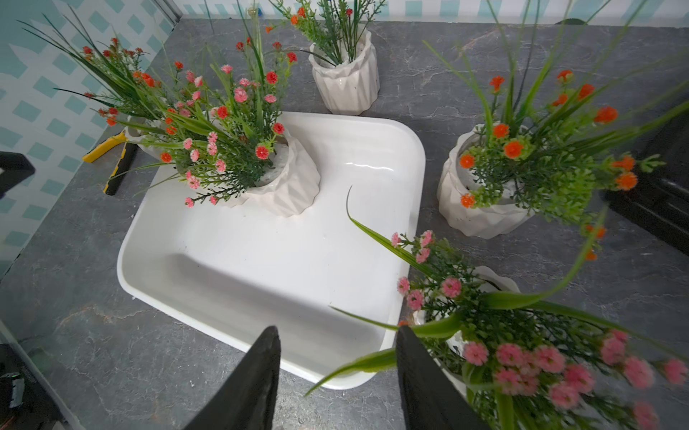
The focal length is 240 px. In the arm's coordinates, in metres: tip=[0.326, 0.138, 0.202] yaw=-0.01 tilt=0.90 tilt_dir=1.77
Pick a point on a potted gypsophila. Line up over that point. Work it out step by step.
Potted gypsophila: pixel (343, 60)
Where the gripper would land: (383, 331)
Offset right in the picture ≈ -0.027 m
Offset up in the picture ≈ 0.311 m
Picture right, in the arm's axes = (cos(yaw), sin(yaw)) = (cos(-0.01), sin(-0.01)) = (1.000, -0.010)
Picture up, in the arm's axes = (-sin(yaw), cos(yaw)) = (0.010, 1.000)
Move = offset right × picture right + offset up × picture up = -0.027 × (1.000, -0.010) + 0.311 × (0.010, 1.000) = (-0.024, 0.311) m
New position = tip + move = (0.326, 0.138) + (-0.024, 0.311) = (0.302, 0.449) m
Length of the move = √((-0.024)² + 0.311²) = 0.312 m
Already lined up (within 0.02 m)? 0.312 ≥ 0.02, so no
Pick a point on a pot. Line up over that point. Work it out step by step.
Pot: pixel (348, 84)
Where the gripper would land: (383, 331)
Offset right in the picture ≈ -0.022 m
Offset up in the picture ≈ 0.276 m
Picture right, in the arm's axes = (cos(yaw), sin(yaw)) = (cos(-0.01), sin(-0.01)) = (1.000, -0.010)
Picture up, in the arm's axes = (-sin(yaw), cos(yaw)) = (0.010, 1.000)
Move = offset right × picture right + offset up × picture up = -0.022 × (1.000, -0.010) + 0.276 × (0.010, 1.000) = (-0.019, 0.276) m
New position = tip + move = (0.326, 0.138) + (-0.019, 0.276) = (0.307, 0.414) m
Length of the move = √((-0.019)² + 0.276²) = 0.277 m
Already lined up (within 0.02 m)? 0.277 ≥ 0.02, so no
